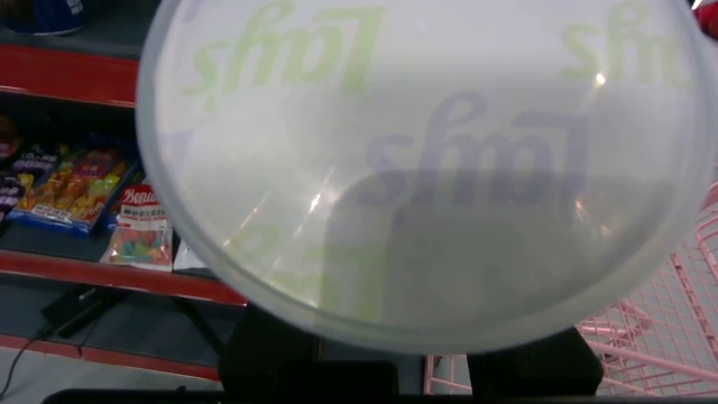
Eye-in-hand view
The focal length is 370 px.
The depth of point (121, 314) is 0.990 metres.
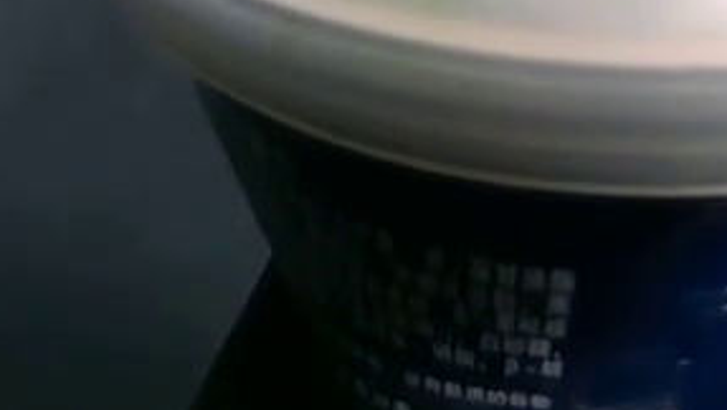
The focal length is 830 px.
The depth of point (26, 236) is 0.281 metres.
